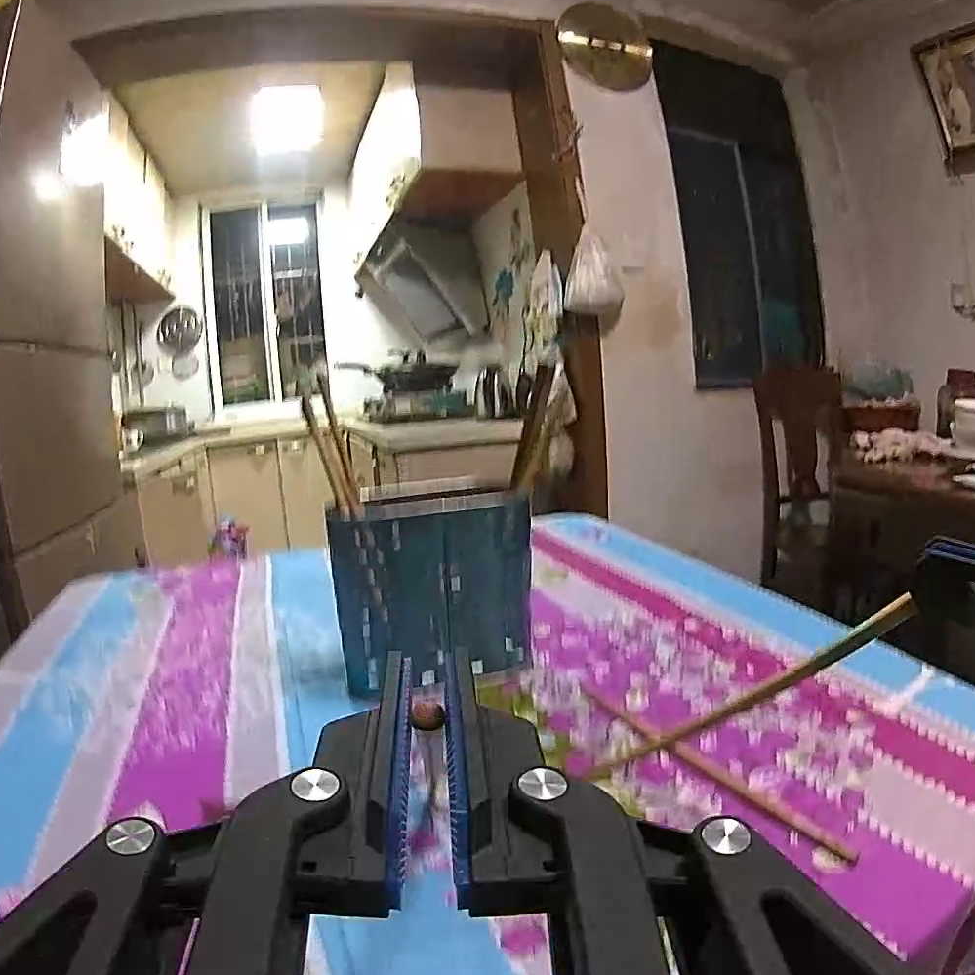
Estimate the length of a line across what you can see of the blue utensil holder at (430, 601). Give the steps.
Physical size: about 14.1 cm
Edge pixels: (335, 604), (529, 585)
Apparent size = sqrt((529 - 335)^2 + (604 - 585)^2) = 195 px
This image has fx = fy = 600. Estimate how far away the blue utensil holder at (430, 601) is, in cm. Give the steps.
Distance = focal length * physical size / apparent size = 600 * 14.1 / 195 = 43.4 cm
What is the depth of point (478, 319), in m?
2.41
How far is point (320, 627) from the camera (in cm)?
56.3
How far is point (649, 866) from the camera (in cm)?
6.7
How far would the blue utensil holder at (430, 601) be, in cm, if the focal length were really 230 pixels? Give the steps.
Distance = focal length * physical size / apparent size = 230 * 14.1 / 195 = 16.6 cm
